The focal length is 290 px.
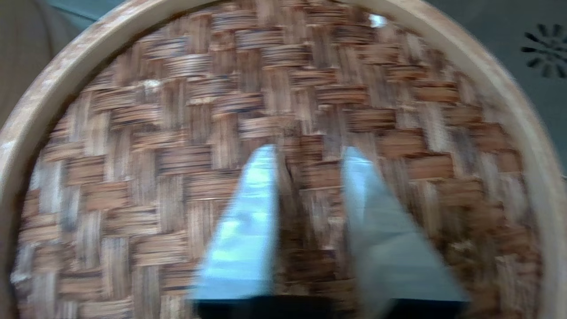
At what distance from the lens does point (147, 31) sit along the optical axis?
166 mm

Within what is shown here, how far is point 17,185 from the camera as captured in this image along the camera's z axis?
0.147 meters

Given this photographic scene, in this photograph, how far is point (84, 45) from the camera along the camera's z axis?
15.0cm

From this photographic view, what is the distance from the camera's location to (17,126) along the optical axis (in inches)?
5.73

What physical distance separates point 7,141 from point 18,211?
37 mm

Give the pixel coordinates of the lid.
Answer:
(177,132)

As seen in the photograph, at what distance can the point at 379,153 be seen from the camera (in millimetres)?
149

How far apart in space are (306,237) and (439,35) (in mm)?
133

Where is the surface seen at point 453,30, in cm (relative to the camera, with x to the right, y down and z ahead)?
(9.3, -7.2, 15.6)

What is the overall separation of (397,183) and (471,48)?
3.37 inches

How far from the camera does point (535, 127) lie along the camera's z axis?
14.4 centimetres

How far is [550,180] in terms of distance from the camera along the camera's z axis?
0.140 metres

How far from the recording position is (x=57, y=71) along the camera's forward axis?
0.490 ft

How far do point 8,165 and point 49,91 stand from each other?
0.043 metres

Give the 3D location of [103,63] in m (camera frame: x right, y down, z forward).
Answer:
(-0.104, -0.056, 0.161)
